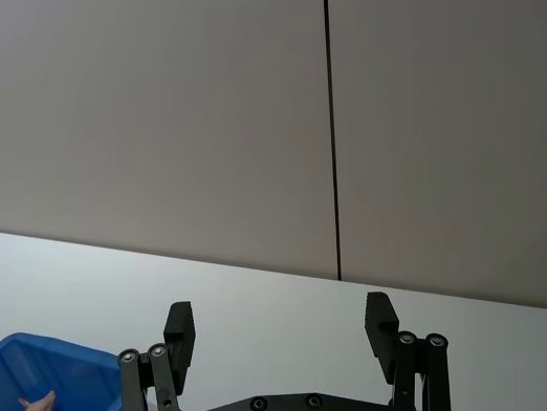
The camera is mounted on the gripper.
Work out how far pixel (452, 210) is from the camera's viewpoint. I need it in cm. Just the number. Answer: 45.6
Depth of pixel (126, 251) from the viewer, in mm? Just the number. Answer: 691
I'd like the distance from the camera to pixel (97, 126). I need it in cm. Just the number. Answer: 58.7
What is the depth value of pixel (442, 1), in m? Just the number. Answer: 0.366
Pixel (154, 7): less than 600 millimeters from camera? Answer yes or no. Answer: yes
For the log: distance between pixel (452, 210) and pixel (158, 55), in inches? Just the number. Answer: 15.3
